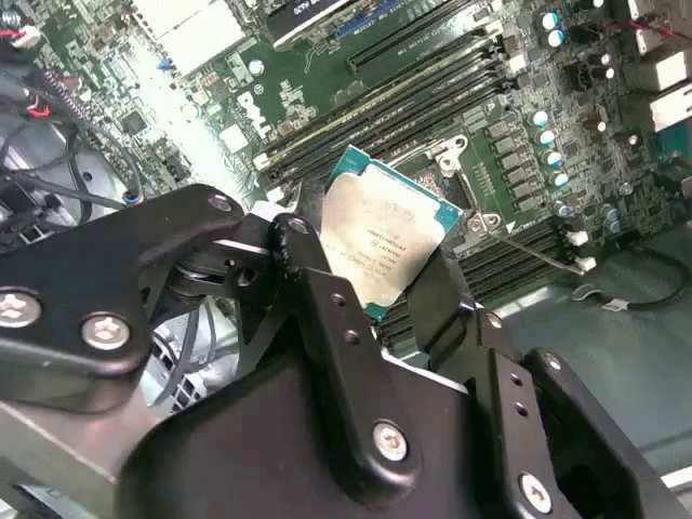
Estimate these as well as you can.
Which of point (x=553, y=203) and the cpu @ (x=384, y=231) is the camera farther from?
Point (x=553, y=203)
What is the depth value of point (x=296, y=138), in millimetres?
252 millimetres
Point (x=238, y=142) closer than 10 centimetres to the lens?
No
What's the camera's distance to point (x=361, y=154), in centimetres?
13.4 centimetres
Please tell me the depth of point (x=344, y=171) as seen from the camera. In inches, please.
5.3 inches
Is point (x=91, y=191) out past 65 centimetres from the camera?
No
